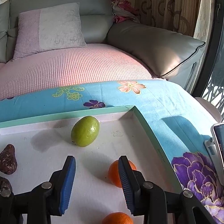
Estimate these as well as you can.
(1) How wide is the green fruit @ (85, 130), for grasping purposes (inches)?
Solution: It's about 2.0 inches across.
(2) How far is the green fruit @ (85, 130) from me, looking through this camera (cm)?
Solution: 20.6 centimetres or so.
